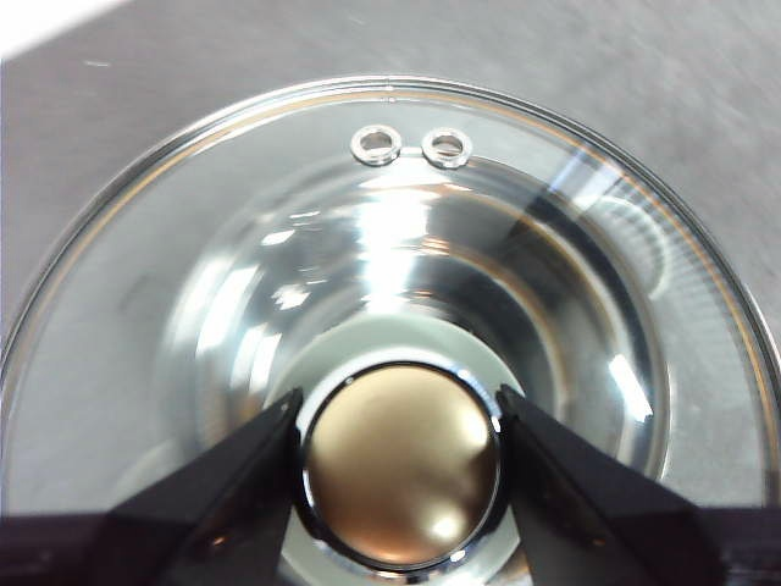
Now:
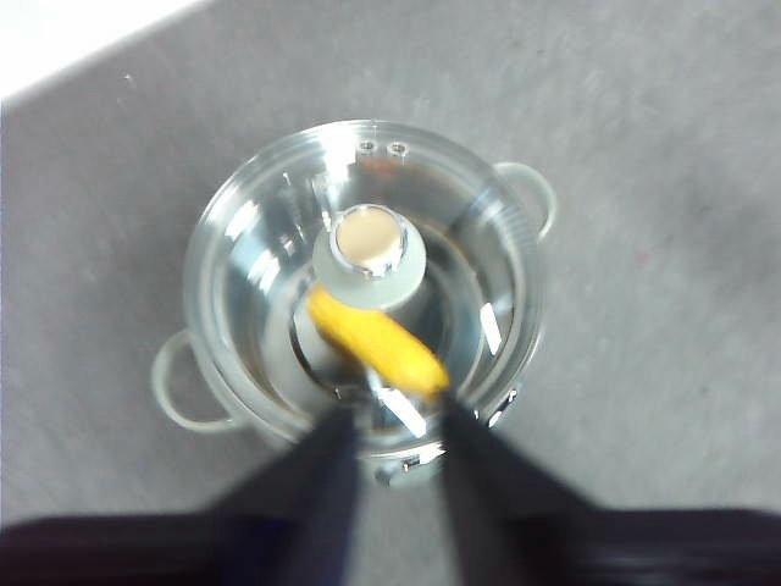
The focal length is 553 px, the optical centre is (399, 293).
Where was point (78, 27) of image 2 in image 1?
[34, 0]
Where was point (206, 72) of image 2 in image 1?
[196, 57]
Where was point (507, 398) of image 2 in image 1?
hidden
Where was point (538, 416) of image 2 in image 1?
hidden
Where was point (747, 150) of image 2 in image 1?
out of view
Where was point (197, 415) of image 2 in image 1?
hidden
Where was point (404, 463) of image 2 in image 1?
out of view
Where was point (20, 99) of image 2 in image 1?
out of view
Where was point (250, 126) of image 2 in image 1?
hidden
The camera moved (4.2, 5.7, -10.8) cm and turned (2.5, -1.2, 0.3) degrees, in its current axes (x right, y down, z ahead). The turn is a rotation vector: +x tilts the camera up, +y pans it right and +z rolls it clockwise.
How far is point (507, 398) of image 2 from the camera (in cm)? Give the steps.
In image 1: hidden, so can't triangulate
Depth by eye ≈ 35.7 cm
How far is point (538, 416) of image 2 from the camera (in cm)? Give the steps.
In image 1: hidden, so can't triangulate
Depth by eye ≈ 48.4 cm
